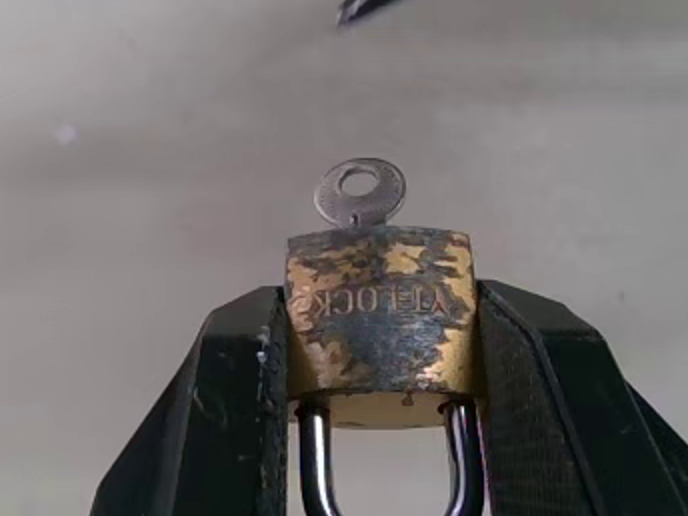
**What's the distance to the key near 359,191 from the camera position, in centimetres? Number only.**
11.2

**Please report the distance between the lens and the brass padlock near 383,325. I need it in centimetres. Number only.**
9.1

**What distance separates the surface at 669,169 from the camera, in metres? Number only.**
0.188

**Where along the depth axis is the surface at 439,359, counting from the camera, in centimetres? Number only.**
9.0

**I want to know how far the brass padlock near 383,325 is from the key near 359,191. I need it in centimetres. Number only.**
2.8

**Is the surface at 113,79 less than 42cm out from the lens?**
yes

